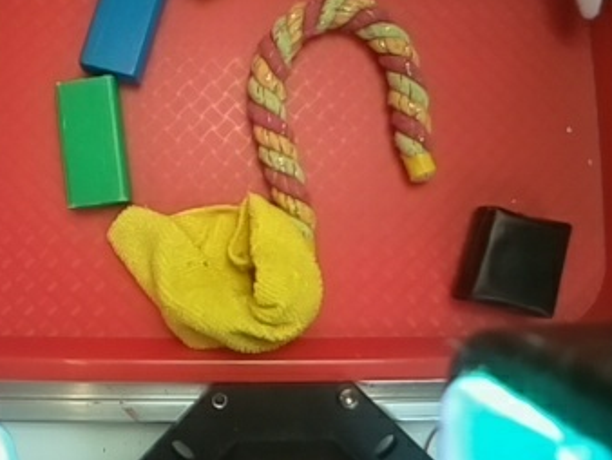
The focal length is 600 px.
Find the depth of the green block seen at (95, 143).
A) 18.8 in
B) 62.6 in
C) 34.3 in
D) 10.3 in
D)
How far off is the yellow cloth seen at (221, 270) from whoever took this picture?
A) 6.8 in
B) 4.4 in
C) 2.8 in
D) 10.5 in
D)
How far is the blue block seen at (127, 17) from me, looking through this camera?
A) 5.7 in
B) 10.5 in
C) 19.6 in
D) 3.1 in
B)
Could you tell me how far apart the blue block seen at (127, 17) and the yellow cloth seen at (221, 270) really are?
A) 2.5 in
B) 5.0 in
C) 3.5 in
B)
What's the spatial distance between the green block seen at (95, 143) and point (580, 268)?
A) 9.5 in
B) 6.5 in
A)
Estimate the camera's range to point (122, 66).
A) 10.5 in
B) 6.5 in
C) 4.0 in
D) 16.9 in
A)
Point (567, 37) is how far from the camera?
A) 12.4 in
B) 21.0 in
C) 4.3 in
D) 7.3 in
A)
